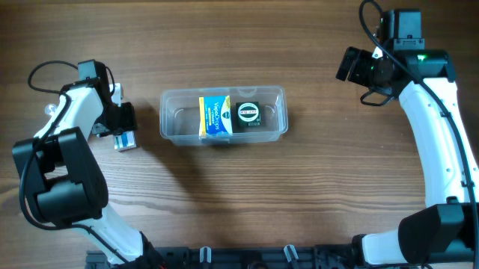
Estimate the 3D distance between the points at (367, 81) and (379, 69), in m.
0.075
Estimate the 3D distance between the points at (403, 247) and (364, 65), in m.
0.352
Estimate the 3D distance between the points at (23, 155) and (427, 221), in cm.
53.6
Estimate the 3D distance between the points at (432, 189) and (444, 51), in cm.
20.9
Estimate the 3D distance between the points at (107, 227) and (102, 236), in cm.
2.4
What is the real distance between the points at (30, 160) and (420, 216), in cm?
52.6
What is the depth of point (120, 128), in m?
0.828
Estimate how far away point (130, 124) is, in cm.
83.2
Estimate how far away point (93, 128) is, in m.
0.826
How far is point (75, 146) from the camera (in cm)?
47.1
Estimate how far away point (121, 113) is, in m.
0.819
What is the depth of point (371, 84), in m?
0.666
